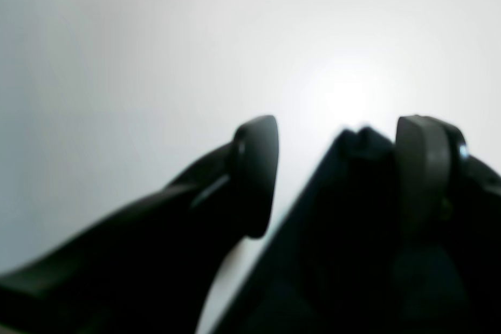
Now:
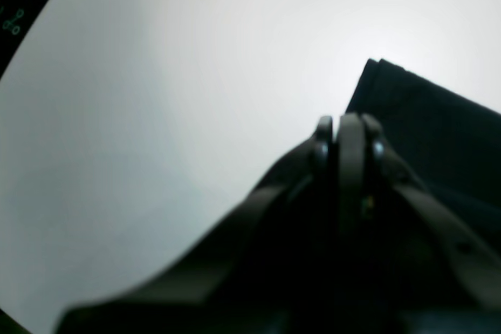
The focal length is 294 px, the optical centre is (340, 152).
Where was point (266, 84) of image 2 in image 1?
[174, 143]
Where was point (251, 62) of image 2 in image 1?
[158, 107]
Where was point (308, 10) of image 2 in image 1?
[252, 48]
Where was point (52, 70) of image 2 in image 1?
out of view
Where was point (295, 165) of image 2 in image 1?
on the gripper
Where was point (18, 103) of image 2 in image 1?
out of view
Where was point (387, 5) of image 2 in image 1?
[353, 60]
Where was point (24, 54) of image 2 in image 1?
out of view
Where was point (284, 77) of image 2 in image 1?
[202, 136]
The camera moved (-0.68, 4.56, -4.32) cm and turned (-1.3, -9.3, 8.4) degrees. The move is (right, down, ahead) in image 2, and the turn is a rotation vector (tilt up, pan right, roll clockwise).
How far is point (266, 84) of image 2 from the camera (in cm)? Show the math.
Same point in image 1: (174, 143)
Lens distortion: small
Corrected for the turn = (174, 143) rotated by (1.3, 9.3, -8.4) degrees = (232, 156)
Shift in y = 156 - 84 = 72 px
Pixels from centre = 156 - 152 = 4 px
Depth = (focal length × move down - pixels from centre × move ahead) / shift = (294 × 4.56 - 4 × (-4.32)) / 72 = (1340.64 - (-17.28)) / 72 = 1357.92 / 72 = 18.9 cm
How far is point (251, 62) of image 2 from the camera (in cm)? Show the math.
Same point in image 1: (158, 107)
Lens distortion: small
Corrected for the turn = (158, 107) rotated by (1.3, 9.3, -8.4) degrees = (213, 126)
Shift in y = 126 - 62 = 64 px
Pixels from centre = 126 - 152 = -26 px
Depth = (focal length × move down - pixels from centre × move ahead) / shift = (294 × 4.56 - (-26) × (-4.32)) / 64 = (1340.64 - 112.32) / 64 = 1228.32 / 64 = 19.2 cm
